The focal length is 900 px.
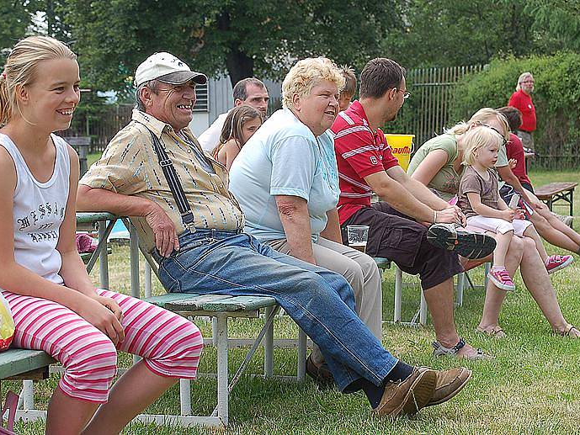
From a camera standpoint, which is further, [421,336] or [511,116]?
[511,116]

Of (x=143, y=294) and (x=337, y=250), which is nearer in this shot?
(x=337, y=250)

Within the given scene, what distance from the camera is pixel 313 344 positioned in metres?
4.51

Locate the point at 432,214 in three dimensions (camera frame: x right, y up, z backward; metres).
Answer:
(0.78, 0.01, -4.95)

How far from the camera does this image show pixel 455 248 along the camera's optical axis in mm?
4554

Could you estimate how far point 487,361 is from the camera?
4.60 metres

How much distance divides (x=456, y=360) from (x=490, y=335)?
69cm

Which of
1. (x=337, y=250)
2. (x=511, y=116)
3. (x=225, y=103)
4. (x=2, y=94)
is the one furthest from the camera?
(x=225, y=103)

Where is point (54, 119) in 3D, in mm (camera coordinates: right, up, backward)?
(-723, 299, -2734)

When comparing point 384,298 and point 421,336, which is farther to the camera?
point 384,298

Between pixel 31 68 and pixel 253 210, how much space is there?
1.66 meters

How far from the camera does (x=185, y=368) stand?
2.83 metres

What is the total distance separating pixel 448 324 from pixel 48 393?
205cm

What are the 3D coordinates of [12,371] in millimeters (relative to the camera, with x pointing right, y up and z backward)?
(-760, -421, -2437)

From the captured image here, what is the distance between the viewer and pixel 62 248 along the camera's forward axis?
297 cm

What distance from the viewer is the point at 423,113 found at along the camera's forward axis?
22482 mm

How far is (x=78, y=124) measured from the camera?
2981 cm

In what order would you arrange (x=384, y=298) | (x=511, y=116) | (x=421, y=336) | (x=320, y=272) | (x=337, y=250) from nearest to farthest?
1. (x=320, y=272)
2. (x=337, y=250)
3. (x=421, y=336)
4. (x=384, y=298)
5. (x=511, y=116)

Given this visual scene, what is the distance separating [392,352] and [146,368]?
7.36 feet

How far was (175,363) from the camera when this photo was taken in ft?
9.27

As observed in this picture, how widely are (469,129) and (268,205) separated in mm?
2286

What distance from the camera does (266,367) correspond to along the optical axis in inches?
173

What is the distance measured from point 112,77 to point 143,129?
21.0m
